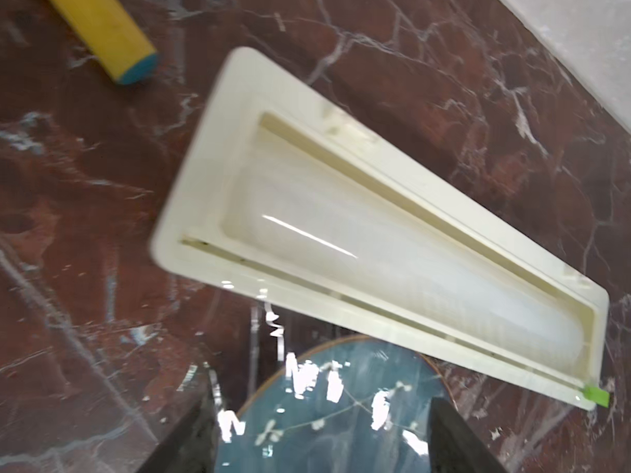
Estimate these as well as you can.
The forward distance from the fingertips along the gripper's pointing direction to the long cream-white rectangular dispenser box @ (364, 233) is 9.7 centimeters.
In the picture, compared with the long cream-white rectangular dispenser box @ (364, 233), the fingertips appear lower.
